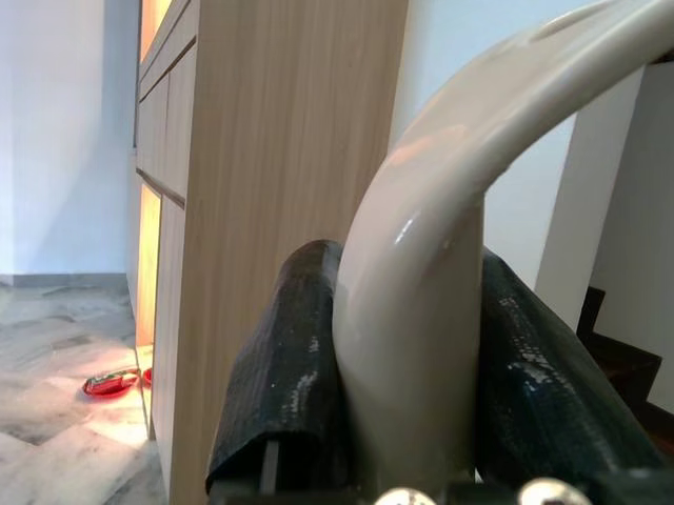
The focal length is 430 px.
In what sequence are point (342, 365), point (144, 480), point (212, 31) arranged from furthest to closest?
1. point (144, 480)
2. point (212, 31)
3. point (342, 365)

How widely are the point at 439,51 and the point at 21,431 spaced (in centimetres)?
151.0

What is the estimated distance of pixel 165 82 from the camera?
3.727 feet

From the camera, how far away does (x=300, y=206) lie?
2.981 ft

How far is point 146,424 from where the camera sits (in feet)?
4.39

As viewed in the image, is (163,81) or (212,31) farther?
(163,81)

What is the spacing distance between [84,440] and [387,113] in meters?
1.24

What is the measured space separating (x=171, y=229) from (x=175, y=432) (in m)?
0.46

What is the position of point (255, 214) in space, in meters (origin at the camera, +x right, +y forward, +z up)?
(-0.163, 0.868, 0.067)

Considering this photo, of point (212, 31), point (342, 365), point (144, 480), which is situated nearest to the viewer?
point (342, 365)

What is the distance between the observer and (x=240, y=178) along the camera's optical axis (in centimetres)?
83.9

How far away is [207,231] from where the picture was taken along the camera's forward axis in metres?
0.84

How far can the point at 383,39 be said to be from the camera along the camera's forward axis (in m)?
0.91

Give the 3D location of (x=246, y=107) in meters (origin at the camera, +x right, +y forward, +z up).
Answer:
(-0.170, 0.820, 0.268)

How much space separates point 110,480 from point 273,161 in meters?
0.94

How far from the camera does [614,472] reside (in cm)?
7.2

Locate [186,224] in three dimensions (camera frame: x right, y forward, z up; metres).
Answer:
(-0.285, 0.820, 0.043)

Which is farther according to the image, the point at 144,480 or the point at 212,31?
the point at 144,480

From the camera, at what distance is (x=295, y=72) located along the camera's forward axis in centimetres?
84.9

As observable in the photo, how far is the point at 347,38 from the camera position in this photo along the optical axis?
0.88 meters

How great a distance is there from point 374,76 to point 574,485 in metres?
0.95

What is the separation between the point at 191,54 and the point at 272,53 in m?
0.16

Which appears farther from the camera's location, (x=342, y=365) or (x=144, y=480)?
(x=144, y=480)
